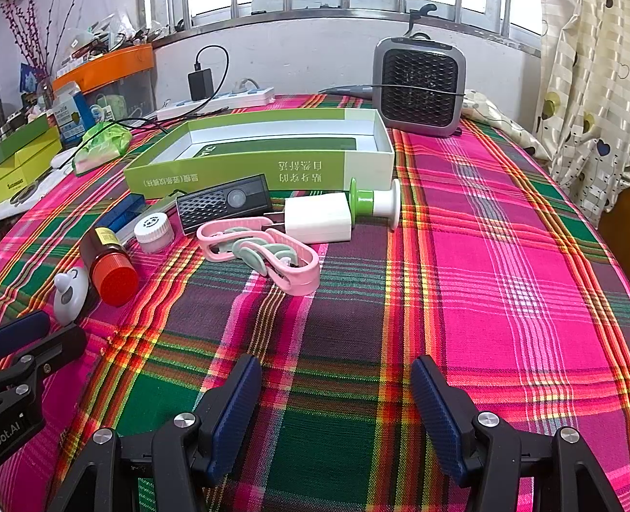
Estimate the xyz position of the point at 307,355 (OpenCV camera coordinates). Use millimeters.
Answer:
(-4, 44, 127)

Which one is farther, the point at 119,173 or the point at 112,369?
the point at 119,173

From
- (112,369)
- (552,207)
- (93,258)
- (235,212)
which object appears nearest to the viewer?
(112,369)

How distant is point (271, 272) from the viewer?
0.521 feet

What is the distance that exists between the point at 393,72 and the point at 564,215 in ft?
0.83

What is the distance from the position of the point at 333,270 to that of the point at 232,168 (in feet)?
0.41

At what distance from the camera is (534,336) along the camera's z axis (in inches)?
4.80

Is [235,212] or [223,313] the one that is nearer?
[223,313]

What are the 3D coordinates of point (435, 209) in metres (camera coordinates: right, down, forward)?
(0.090, -0.037, 0.210)

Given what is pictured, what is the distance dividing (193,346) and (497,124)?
0.58 meters

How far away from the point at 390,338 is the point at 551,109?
66.3 centimetres

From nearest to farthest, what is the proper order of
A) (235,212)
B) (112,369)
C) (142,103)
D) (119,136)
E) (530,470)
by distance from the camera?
(530,470), (112,369), (235,212), (119,136), (142,103)

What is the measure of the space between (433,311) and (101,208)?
321 millimetres

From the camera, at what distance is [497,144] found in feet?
1.18

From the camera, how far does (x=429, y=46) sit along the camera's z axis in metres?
0.28

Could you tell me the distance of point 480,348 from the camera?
4.79 inches

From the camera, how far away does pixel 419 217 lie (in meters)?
0.20

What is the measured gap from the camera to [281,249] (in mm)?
163

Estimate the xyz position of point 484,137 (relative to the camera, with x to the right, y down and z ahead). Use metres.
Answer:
(0.252, -0.187, 0.376)

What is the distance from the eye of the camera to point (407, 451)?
0.296ft

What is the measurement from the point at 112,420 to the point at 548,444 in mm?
171

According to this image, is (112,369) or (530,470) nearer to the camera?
(530,470)

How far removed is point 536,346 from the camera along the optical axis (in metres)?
0.12
